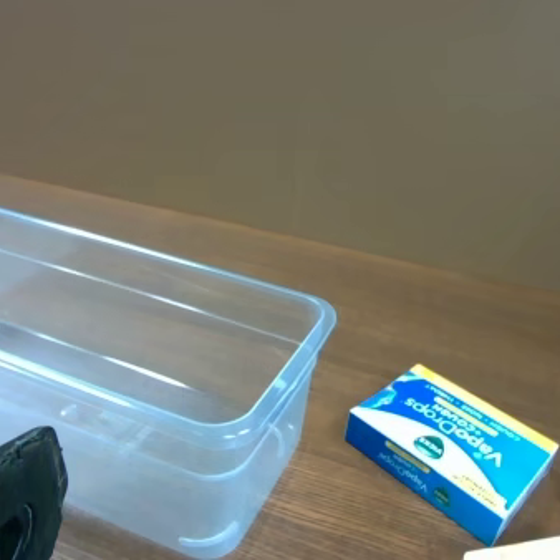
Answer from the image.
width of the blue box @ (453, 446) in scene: 110 mm.
